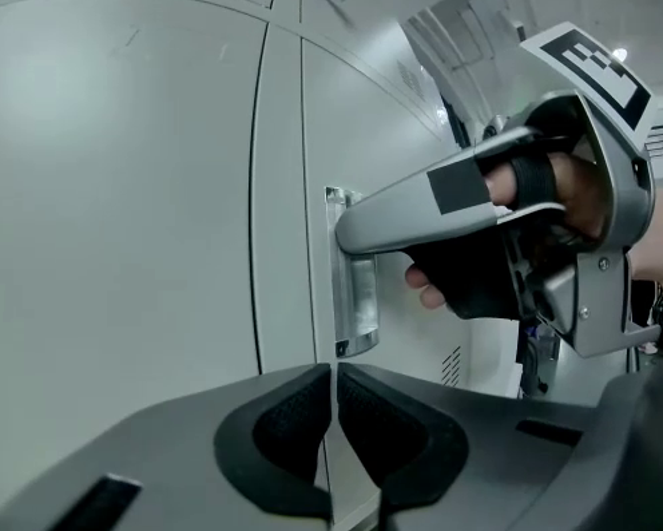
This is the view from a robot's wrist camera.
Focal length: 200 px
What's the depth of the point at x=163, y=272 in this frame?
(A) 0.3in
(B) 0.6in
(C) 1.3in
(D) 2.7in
D
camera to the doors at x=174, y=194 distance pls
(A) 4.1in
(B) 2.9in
B
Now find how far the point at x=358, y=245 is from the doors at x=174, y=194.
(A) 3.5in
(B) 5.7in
A
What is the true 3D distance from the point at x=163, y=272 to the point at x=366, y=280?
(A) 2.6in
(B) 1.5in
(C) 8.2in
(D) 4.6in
D
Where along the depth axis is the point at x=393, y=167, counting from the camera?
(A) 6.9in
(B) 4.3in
A
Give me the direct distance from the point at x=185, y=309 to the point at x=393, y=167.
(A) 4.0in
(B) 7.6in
B
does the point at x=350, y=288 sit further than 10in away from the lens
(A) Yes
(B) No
B
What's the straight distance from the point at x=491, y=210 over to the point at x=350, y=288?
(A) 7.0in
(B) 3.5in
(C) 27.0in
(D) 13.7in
B
